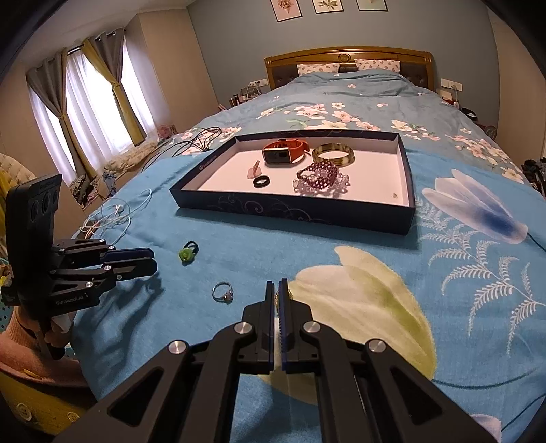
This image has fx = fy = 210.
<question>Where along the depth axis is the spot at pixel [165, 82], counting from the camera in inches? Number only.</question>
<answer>68.9</answer>
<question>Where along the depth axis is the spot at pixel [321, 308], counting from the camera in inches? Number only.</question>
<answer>5.4</answer>
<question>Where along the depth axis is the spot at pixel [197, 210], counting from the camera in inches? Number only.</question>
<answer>10.6</answer>
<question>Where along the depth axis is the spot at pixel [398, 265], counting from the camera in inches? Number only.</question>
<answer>5.7</answer>
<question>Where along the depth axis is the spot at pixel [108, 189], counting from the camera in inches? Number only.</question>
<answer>61.8</answer>
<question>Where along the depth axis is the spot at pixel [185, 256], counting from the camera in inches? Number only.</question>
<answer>7.9</answer>
